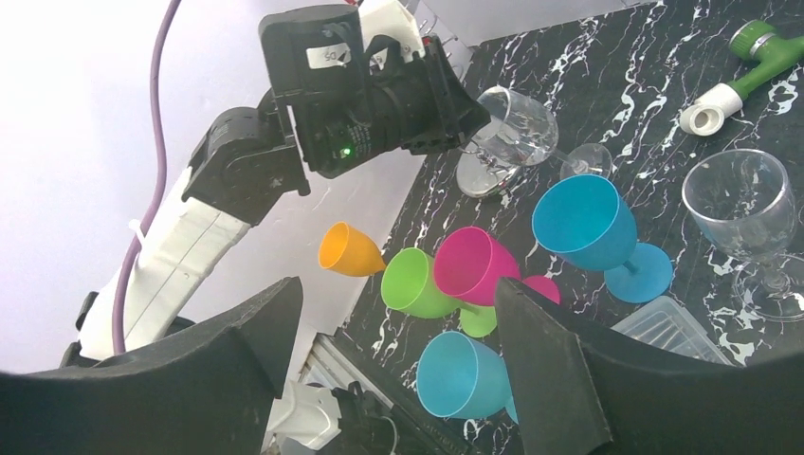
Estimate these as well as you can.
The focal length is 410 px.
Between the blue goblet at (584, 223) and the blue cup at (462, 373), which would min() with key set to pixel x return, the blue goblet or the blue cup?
The blue cup
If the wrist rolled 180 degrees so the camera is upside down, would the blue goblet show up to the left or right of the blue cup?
Left
